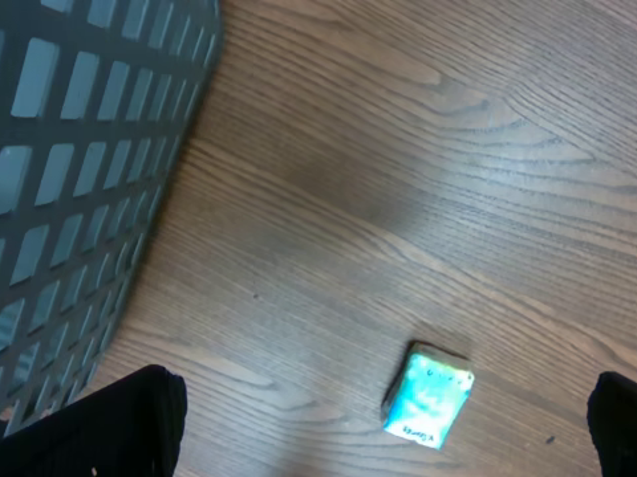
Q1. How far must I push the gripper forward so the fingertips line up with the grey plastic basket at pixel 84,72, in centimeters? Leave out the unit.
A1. 9.9

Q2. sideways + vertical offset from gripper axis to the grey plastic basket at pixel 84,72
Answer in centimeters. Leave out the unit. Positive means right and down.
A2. (-11.1, -5.8)

